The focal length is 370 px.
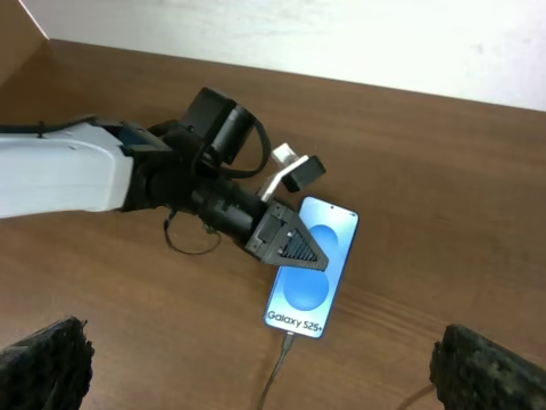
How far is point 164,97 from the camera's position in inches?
29.42

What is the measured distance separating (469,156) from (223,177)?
0.41 metres

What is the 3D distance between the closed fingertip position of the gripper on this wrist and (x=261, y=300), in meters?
0.41

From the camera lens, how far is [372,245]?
518mm

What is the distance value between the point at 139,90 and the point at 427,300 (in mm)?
669

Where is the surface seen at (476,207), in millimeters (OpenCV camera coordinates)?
(288, 4, 528)

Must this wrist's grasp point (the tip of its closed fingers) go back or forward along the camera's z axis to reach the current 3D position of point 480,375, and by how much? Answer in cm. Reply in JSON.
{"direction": "back", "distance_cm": 1.7}

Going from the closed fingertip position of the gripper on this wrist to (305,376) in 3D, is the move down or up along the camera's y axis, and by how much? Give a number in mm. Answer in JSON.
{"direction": "down", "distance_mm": 169}

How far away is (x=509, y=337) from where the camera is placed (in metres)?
0.43

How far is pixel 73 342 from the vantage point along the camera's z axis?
3.43 inches

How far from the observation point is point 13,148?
8.67 inches

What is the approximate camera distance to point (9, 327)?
1.707ft

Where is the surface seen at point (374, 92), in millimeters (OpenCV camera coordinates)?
(185, -204, 674)

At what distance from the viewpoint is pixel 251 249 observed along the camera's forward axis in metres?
0.38

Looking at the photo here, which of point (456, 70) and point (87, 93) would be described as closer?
point (456, 70)

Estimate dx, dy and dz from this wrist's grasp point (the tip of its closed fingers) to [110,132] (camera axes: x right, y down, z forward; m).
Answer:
(-0.130, -0.094, 0.203)

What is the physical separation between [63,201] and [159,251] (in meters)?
0.31

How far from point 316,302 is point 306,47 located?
0.47 metres

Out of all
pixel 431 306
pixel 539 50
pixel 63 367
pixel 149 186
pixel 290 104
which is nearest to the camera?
pixel 63 367

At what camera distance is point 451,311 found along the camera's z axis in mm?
457

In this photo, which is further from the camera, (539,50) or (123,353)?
(539,50)

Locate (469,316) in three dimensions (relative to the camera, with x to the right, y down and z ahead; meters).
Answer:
(0.239, 0.135, 0.452)

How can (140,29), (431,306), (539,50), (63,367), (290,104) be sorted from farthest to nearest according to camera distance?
(140,29)
(290,104)
(539,50)
(431,306)
(63,367)

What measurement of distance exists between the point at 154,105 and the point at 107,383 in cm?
51.0

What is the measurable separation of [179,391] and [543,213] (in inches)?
21.09

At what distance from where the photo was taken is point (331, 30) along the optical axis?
2.043ft
